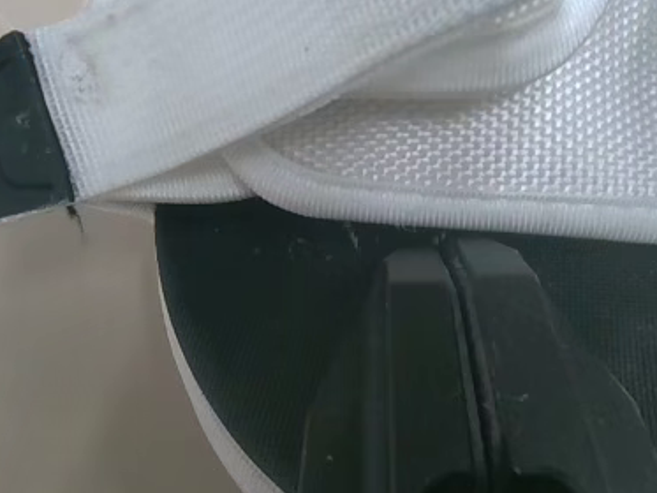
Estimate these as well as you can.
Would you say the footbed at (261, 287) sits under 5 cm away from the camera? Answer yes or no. no
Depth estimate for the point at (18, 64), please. 10.6 cm
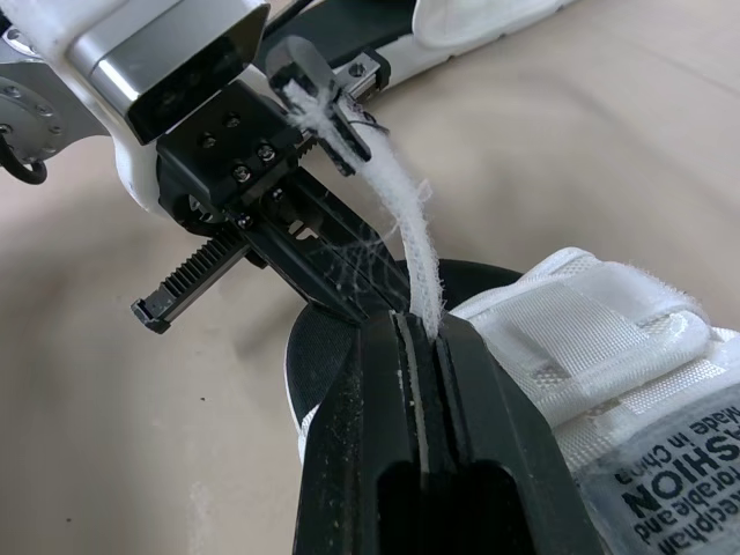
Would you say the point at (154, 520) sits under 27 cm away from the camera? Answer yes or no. yes
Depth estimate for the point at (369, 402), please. 6.4 cm
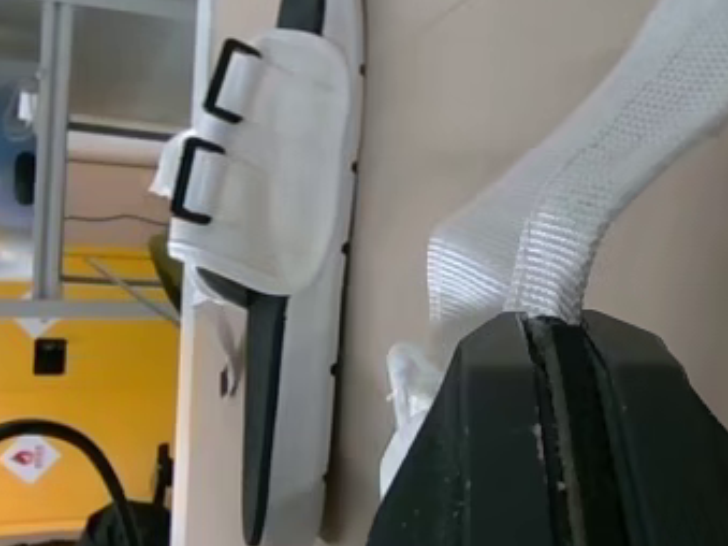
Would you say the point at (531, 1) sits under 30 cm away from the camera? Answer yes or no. yes
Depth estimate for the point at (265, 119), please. 34.8 cm
